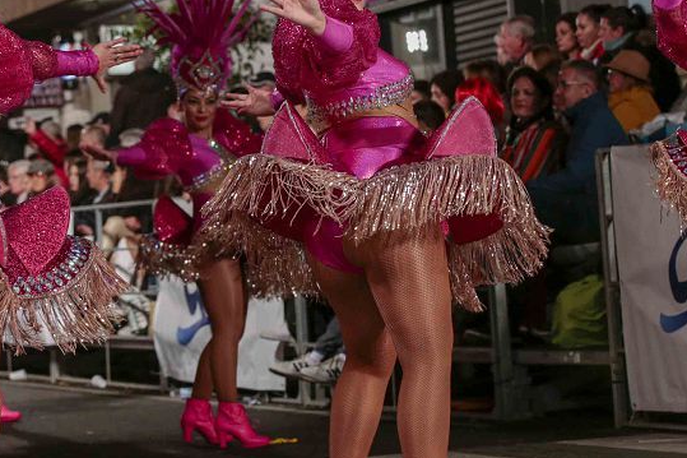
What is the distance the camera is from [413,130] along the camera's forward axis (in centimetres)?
620

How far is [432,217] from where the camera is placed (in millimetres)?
5897

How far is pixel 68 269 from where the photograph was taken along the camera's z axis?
5.65 m

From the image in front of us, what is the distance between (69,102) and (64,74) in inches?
721

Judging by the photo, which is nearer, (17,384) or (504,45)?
(504,45)

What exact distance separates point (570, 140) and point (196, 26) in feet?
7.30

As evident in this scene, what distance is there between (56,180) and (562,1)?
180 inches

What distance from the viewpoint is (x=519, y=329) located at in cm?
1049

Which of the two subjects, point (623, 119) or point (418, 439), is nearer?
point (418, 439)

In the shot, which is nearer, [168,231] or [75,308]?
[75,308]

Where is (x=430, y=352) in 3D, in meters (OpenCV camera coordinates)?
(0.28, 0.40, 5.93)

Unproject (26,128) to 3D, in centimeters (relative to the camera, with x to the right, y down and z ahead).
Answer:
(-305, -96, 1723)

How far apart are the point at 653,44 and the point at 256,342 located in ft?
10.6

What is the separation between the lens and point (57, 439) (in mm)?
10752

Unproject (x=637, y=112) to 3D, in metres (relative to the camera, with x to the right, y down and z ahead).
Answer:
(1.77, -0.70, 11.04)

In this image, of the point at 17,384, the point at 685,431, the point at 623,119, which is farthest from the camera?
the point at 17,384

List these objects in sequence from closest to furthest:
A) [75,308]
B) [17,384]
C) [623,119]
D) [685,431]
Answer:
[75,308] → [685,431] → [623,119] → [17,384]

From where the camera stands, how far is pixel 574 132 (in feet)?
33.6

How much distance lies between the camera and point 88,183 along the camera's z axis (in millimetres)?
15619

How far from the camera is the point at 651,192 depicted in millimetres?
9276

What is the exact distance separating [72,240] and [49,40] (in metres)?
20.2

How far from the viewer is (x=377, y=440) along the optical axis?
959cm

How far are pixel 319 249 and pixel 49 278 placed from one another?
3.42 feet
